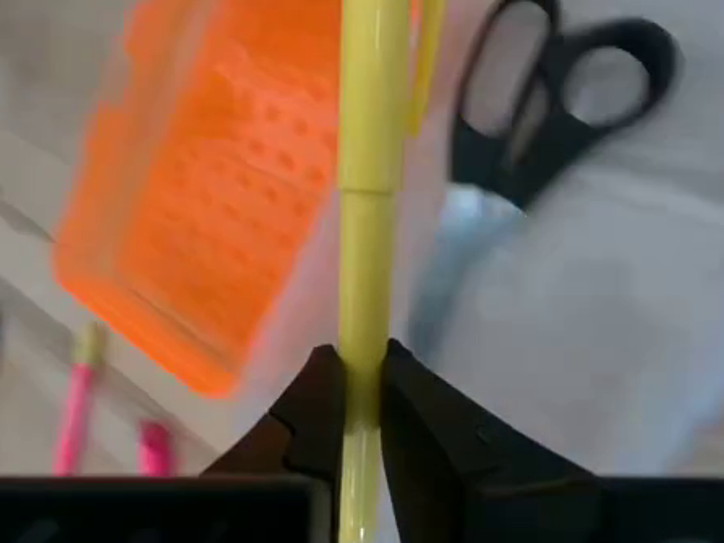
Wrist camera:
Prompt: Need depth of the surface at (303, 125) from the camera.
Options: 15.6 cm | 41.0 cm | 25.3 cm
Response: 25.3 cm

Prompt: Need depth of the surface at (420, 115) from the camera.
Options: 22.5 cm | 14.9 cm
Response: 22.5 cm

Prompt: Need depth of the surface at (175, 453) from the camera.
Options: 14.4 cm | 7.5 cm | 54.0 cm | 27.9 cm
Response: 27.9 cm

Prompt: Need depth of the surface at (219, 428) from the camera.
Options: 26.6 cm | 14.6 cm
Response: 26.6 cm

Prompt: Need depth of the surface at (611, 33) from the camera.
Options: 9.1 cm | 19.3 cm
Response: 19.3 cm

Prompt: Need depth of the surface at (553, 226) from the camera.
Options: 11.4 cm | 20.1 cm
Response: 20.1 cm

